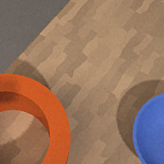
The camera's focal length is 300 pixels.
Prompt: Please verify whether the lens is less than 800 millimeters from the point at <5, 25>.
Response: No

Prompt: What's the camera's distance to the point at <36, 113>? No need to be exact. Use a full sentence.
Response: From where the picture was taken, the point at <36, 113> is about 271 millimeters away.

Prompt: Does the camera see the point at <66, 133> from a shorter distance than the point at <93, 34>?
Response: Yes

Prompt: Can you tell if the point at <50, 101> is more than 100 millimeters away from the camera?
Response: Yes

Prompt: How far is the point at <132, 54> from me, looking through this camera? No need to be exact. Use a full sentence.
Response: The point at <132, 54> sits 322 millimeters from the camera.

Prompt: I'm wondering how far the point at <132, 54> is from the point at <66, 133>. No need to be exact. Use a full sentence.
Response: The vector from the point at <66, 133> to the point at <132, 54> has a length of 130 millimeters.

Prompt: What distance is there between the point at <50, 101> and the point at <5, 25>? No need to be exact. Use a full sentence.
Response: The actual distance between the point at <50, 101> and the point at <5, 25> is close to 1171 millimeters.

